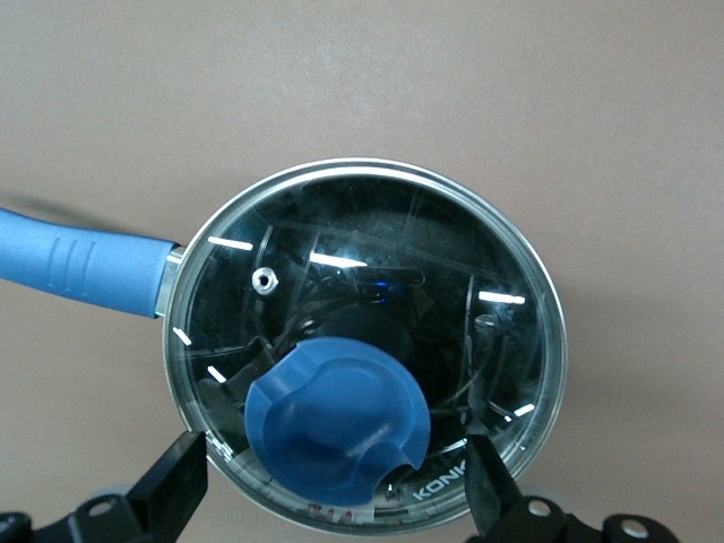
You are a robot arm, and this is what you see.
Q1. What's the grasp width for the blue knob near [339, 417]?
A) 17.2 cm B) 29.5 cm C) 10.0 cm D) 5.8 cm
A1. D)

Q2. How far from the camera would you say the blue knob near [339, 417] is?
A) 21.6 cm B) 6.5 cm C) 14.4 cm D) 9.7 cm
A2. C)

